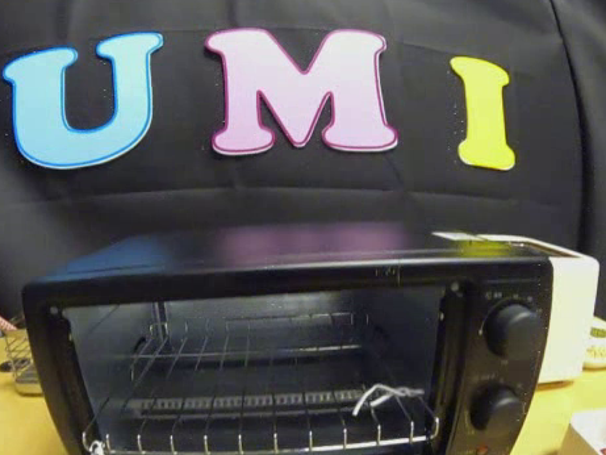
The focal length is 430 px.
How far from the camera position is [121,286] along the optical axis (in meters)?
0.220

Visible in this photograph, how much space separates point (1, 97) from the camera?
67.1 cm

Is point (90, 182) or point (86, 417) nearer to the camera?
point (86, 417)

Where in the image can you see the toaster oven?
(287, 360)

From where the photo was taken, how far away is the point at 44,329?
21.7cm

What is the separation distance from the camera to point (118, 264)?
24.7 centimetres

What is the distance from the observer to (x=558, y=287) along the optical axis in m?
0.404

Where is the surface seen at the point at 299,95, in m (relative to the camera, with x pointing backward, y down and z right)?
(-0.820, -0.304, -0.001)

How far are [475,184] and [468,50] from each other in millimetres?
389

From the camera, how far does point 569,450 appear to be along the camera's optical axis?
25.1 cm

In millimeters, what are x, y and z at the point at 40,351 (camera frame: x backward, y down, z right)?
(-218, 80, -161)

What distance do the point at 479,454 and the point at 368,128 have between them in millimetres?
728

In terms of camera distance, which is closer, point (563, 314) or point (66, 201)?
point (563, 314)

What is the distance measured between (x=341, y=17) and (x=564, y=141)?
652mm

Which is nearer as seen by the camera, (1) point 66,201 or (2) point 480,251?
(2) point 480,251

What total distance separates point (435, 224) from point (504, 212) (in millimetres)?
195

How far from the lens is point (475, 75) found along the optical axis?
912 mm

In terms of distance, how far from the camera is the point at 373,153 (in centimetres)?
85.5
